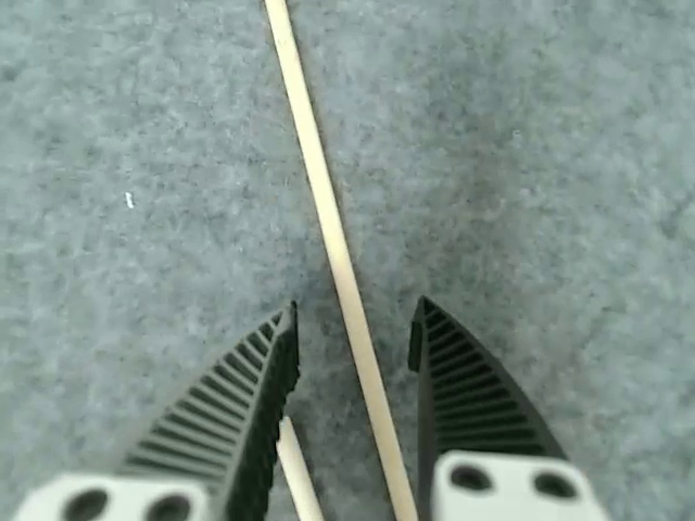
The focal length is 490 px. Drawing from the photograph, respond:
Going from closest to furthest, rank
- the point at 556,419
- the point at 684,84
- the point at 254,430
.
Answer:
the point at 254,430, the point at 556,419, the point at 684,84

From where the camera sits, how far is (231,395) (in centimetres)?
9.6

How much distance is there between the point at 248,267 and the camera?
137mm

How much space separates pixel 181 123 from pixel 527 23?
0.374ft

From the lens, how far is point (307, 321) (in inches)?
5.44

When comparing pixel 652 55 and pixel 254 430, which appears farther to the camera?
pixel 652 55

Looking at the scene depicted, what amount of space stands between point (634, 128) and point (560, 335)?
0.07 metres

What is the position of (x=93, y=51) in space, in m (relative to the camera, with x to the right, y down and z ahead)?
(-0.071, -0.059, 0.138)

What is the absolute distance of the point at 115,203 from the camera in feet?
0.44

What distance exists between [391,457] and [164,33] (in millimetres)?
136

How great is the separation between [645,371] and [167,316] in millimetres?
143

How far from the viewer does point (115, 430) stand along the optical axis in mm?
127

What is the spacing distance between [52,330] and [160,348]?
2.7cm

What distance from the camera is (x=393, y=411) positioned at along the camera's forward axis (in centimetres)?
13.9

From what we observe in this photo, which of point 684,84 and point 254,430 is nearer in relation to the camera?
point 254,430

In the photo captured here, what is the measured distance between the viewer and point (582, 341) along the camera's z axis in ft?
0.49

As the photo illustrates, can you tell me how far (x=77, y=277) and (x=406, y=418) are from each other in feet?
0.32

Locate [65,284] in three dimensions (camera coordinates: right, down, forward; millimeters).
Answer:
(-74, 6, 130)

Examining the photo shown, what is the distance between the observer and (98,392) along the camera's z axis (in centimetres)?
12.8

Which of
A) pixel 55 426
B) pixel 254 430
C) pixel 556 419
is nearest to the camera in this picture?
pixel 254 430

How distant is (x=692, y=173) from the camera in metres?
0.16

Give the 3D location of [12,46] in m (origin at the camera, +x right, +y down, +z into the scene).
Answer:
(-0.092, -0.060, 0.135)
